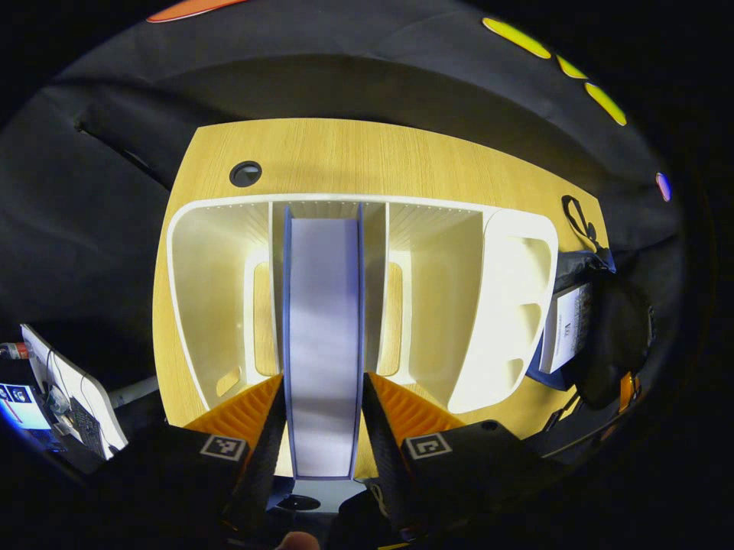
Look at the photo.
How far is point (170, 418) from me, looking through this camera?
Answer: approx. 24.0cm
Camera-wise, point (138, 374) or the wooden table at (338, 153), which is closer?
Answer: the wooden table at (338, 153)
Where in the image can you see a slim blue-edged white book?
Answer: (324, 344)
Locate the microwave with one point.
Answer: not found
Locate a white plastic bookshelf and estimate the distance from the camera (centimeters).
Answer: (514, 305), 20.2cm
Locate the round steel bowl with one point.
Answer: not in frame
